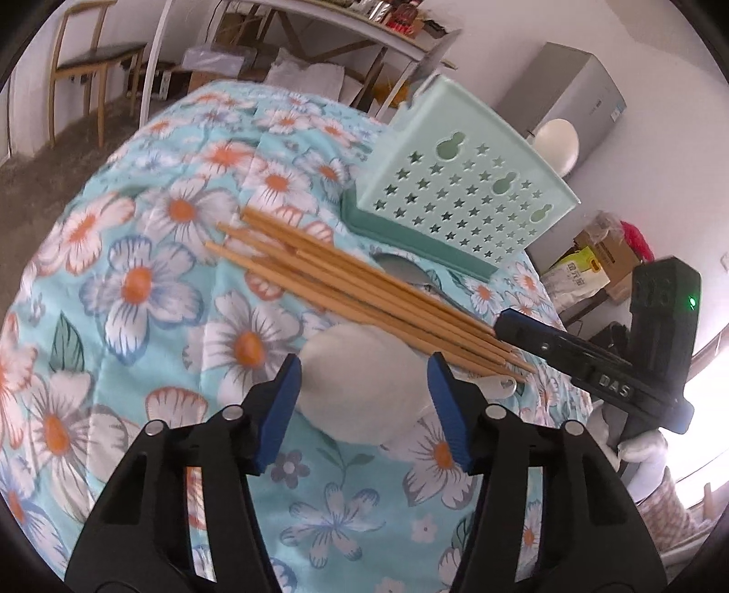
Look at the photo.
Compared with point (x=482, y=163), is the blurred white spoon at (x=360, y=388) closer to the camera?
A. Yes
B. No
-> A. Yes
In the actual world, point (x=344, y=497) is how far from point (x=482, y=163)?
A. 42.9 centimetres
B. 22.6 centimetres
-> B. 22.6 centimetres
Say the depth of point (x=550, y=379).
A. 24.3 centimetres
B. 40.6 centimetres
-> A. 24.3 centimetres
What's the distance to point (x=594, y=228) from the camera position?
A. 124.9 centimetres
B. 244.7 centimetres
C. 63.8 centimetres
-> A. 124.9 centimetres
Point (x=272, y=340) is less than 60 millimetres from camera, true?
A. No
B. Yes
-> A. No
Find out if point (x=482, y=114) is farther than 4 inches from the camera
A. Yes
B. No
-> A. Yes
